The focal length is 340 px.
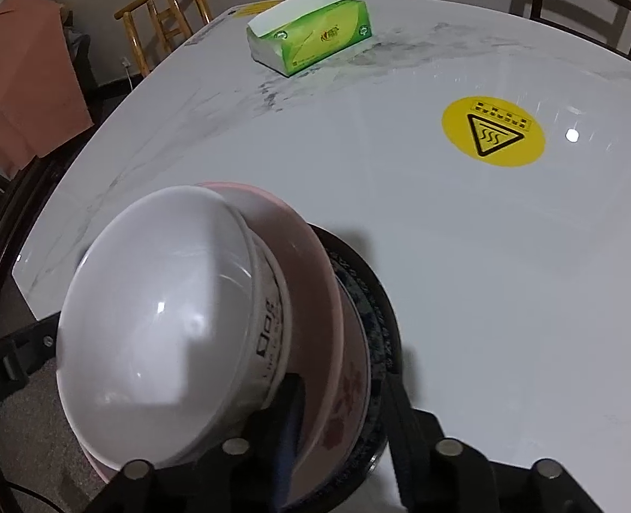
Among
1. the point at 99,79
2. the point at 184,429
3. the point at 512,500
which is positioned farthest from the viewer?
the point at 99,79

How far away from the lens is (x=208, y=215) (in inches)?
5.29

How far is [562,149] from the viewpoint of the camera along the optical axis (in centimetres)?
23.2

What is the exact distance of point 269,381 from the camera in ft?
0.328

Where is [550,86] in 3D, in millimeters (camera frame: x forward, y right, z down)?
(271, 253, -201)

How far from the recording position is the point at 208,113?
375mm

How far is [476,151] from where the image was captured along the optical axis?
25.0 centimetres

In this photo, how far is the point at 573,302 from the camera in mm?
177

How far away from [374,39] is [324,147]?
8.55 inches

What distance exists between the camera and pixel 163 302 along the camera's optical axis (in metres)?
0.157

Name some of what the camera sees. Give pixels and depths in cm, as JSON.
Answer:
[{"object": "round yellow warning sticker", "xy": [493, 131], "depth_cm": 25.6}, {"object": "green tissue pack", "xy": [312, 34], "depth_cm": 32.8}, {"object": "white bowl", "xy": [156, 310], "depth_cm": 15.6}, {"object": "dark-rimmed flowered plate", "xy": [377, 299], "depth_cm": 18.5}, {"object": "pink dish", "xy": [314, 288], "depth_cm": 13.0}]

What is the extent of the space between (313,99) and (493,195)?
209 millimetres

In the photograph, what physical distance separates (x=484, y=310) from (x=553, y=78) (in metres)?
0.308

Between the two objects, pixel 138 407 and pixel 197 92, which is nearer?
pixel 138 407

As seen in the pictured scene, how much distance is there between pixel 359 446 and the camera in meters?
0.151

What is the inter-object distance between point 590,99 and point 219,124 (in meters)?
0.427

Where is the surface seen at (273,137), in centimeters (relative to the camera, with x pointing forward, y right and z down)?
(31.6, -4.2, -11.8)

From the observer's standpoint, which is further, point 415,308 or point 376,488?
point 415,308
